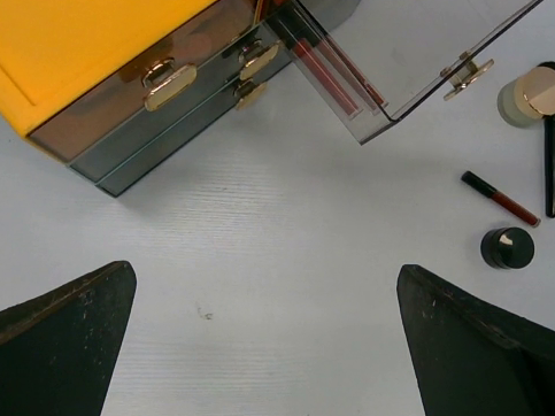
To centre the gold knob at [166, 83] in a zoomed-in view, which direction should the view window pan, right or left?
a. left b. right
Answer:
a. left
Which way should the wrist shift in the image, left or right, to go from hovering above the black cap at [508, 247] to hovering above the gold knob?
a. left b. right
Answer:
a. left
If the black cap at [508, 247] were pushed to the right in the image, would it end up nearer the photo's centre?
a. no b. yes
Answer:
a. no
If a second camera were placed far out along the first camera's view direction, facing back at it, which object would it see as more distant, the black cap at [508, 247] or the gold knob?
a. the gold knob b. the black cap
Answer:
a. the gold knob
Does the black cap at [508, 247] fail to be nearer the lens than the gold knob?
a. yes b. no
Answer:
a. yes
